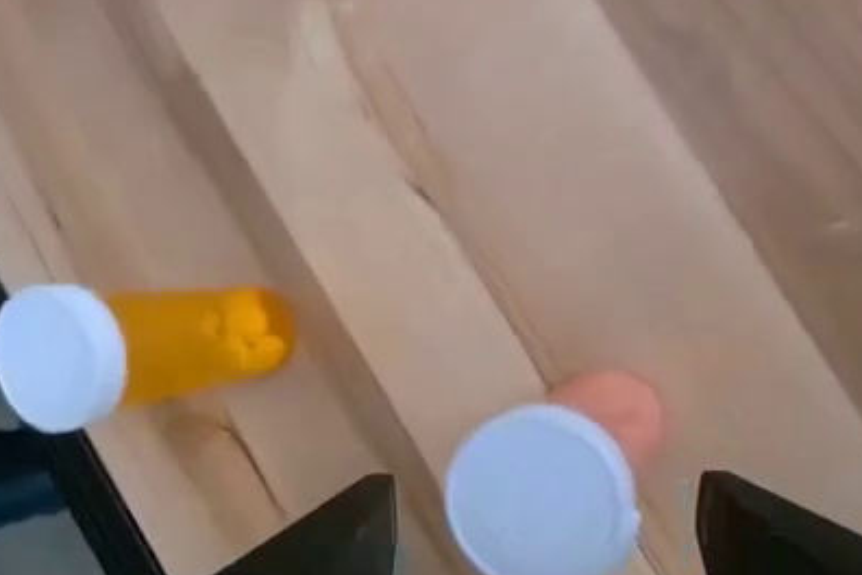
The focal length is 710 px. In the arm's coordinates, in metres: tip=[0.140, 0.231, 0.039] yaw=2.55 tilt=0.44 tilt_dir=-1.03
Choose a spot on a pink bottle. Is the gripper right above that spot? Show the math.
Pink bottle: at (545, 493)
Spot straight below the gripper: (557, 497)
Gap right in the image ≈ 0.002 m
Gap up in the image ≈ 0.005 m
Image right, in the arm's axes = (cos(yaw), sin(yaw)) = (cos(2.55), sin(2.55)) = (-0.830, 0.558)
Image up, in the arm's axes = (-sin(yaw), cos(yaw)) = (-0.558, -0.830)
Move = gap right × image right + gap up × image up = 0.002 × (-0.830, 0.558) + 0.005 × (-0.558, -0.830) = (-0.004, -0.003) m
Goal = tip + move = (0.140, 0.231) + (-0.004, -0.003) = (0.136, 0.228) m
Distance to move = √((-0.004)² + (-0.003)²) = 0.005 m
Lined up (within 0.02 m)? 0.005 < 0.02, so yes
